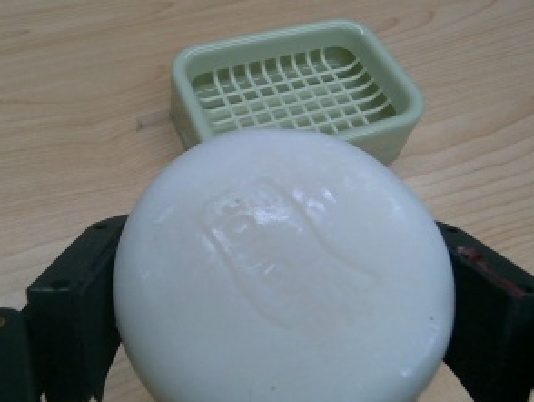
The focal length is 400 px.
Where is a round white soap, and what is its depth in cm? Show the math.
Location: (286, 299)
Opposite edges: (115, 282), (451, 282)
Span in pixels = 451 − 115 = 336 px
Actual span ≈ 6.1 cm
Depth = focal length × actual span / span in pixels = 400 × 6.1 / 336 = 7.3 cm
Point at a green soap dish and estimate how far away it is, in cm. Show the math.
Location: (311, 77)
Opposite edges: (174, 76), (422, 96)
Span in pixels = √((422 − 174)² + (96 − 76)²) = 249 px
Actual span ≈ 12.9 cm
Depth = focal length × actual span / span in pixels = 400 × 12.9 / 249 = 20.7 cm
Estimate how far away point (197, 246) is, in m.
0.071
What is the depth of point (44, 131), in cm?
21.6
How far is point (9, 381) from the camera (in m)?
0.053
